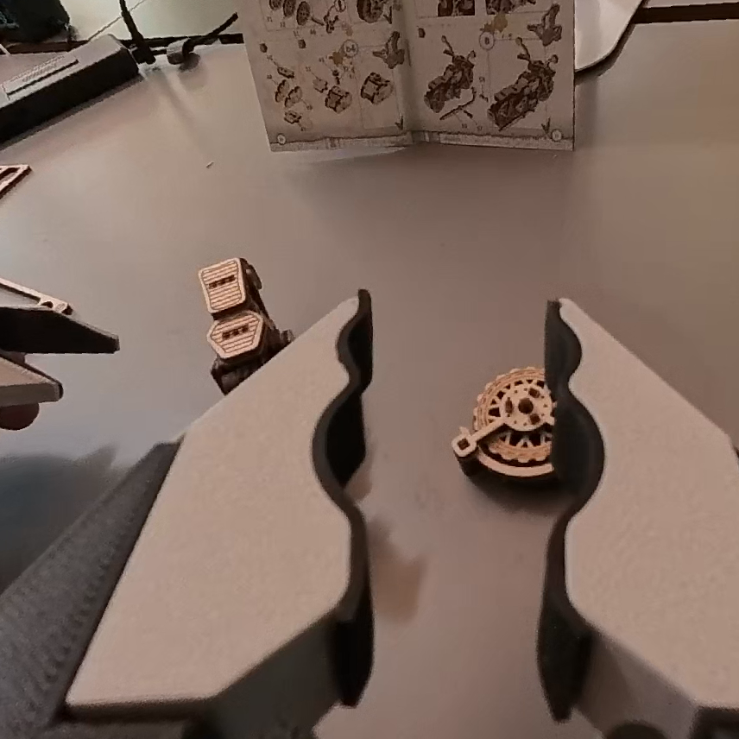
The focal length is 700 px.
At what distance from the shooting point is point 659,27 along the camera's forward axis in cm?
37.0

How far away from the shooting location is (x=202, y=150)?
1.458 ft

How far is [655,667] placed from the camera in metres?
0.063

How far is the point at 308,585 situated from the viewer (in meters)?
0.075

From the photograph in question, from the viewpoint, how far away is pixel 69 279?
389 millimetres

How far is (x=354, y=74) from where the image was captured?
14.08 inches
